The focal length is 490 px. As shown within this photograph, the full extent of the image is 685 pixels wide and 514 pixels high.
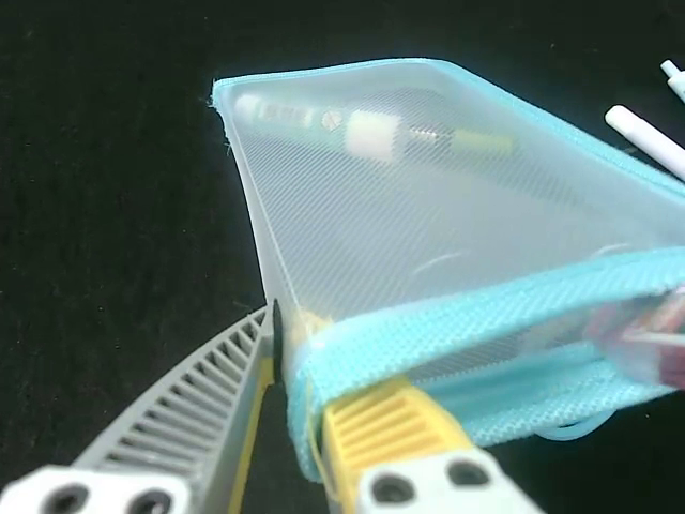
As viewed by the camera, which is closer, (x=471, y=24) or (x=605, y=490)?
(x=605, y=490)

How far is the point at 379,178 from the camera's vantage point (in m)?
0.21

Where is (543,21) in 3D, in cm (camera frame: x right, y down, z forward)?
(13.4, -14.4, 30.7)

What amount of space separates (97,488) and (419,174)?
0.583 feet

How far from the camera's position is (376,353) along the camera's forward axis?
103mm

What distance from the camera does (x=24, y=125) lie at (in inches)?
11.04

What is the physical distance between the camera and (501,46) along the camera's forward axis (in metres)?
0.30

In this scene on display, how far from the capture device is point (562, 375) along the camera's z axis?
13.2 centimetres

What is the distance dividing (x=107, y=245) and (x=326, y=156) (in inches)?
4.95

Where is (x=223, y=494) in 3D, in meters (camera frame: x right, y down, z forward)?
(-0.018, 0.042, 0.084)

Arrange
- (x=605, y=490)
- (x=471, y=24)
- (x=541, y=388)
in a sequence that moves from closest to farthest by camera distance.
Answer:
(x=541, y=388), (x=605, y=490), (x=471, y=24)

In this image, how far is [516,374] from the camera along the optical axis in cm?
13.0

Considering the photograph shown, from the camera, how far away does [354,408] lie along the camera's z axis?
95mm

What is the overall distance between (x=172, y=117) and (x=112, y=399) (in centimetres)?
15.7

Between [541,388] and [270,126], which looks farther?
[270,126]

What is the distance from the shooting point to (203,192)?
0.874ft

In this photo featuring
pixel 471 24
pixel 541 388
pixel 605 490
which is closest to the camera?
pixel 541 388

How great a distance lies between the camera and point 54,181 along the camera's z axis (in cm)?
26.8

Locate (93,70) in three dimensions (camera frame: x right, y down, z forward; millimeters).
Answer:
(-142, -108, 294)

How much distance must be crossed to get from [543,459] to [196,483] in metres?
0.20

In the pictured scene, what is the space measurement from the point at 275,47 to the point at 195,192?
0.11 meters

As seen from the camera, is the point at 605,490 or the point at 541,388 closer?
the point at 541,388

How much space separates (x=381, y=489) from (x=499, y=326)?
4.9 centimetres
